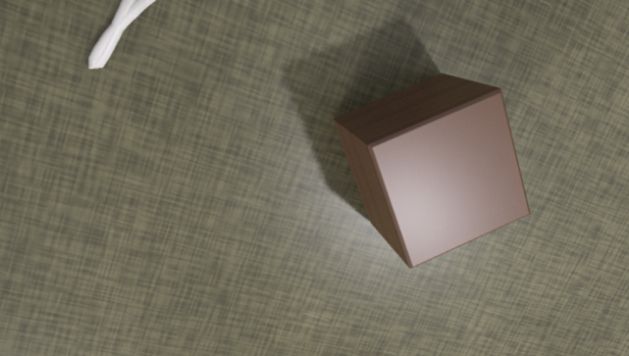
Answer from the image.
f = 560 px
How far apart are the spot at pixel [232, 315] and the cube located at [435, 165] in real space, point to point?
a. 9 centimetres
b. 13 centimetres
b. 13 centimetres

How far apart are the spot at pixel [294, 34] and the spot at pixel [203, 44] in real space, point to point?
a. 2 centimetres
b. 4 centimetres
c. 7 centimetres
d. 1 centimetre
b. 4 centimetres

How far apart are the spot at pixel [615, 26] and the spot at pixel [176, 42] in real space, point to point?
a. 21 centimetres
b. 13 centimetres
a. 21 centimetres

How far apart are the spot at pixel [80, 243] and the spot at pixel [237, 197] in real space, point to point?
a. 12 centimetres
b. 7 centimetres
b. 7 centimetres

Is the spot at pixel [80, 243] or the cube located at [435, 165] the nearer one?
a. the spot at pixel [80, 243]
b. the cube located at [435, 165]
b. the cube located at [435, 165]

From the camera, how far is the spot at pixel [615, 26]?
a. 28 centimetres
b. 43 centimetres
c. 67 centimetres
a. 28 centimetres

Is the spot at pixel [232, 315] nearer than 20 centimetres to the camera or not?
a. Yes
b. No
b. No

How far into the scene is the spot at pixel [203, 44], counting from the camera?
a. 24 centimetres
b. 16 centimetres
a. 24 centimetres

